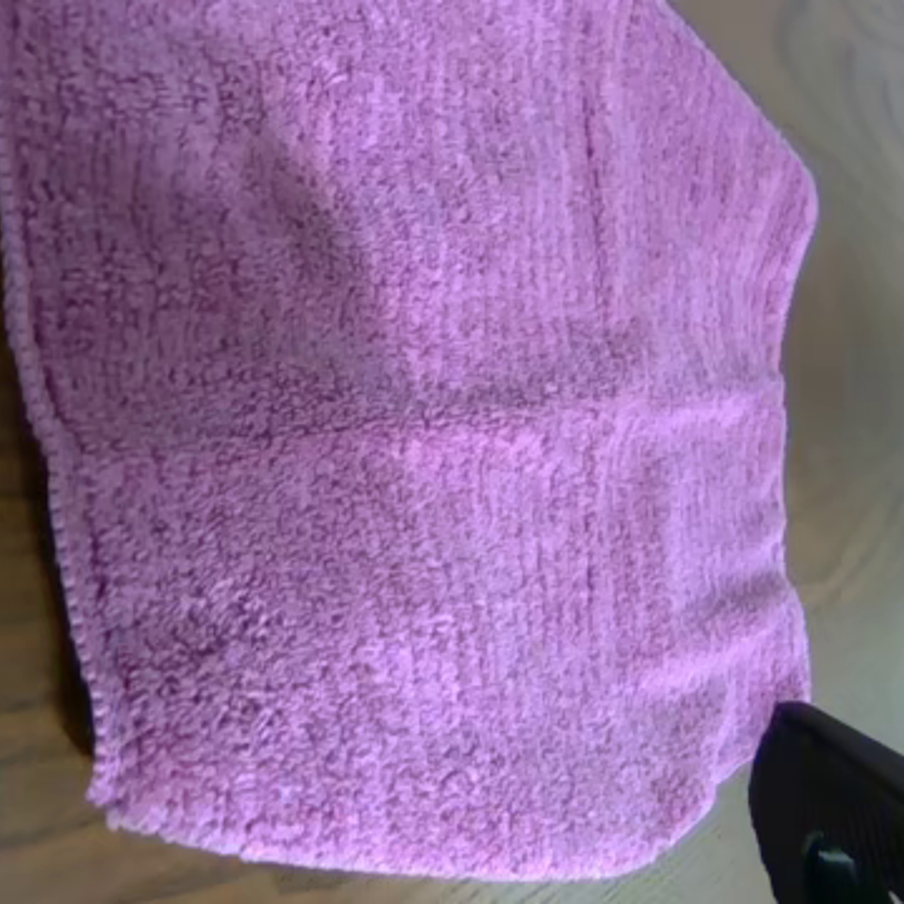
Give the two-axis move, ignoring depth, that centers the gripper on the purple cloth at pixel [405, 229]. Answer in cm. right 1.0 / up 3.7
Estimate how much forward motion is left before the fingertips draw level with the purple cloth at pixel [405, 229]. Answer in cm. Just the number. 11.5
